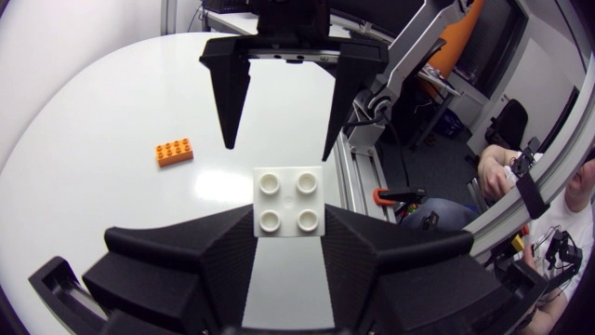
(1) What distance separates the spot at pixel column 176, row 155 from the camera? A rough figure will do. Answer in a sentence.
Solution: The spot at pixel column 176, row 155 sits 12 inches from the camera.
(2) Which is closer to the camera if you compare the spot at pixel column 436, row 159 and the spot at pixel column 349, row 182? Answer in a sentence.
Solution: Looking at the spot at pixel column 436, row 159 and the spot at pixel column 349, row 182, the camera sits closer to the spot at pixel column 349, row 182.
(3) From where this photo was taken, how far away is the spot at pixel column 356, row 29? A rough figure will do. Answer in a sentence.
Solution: Relative to the camera, the spot at pixel column 356, row 29 sits at a depth of 60 inches.
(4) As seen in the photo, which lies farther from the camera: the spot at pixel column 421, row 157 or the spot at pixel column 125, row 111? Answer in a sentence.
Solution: In this photo, of the spot at pixel column 421, row 157 and the spot at pixel column 125, row 111, the more distant one is the spot at pixel column 421, row 157.
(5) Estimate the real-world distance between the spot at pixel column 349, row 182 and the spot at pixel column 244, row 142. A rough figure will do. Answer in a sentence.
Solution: The Euclidean distance from the spot at pixel column 349, row 182 to the spot at pixel column 244, row 142 measures 8 inches.
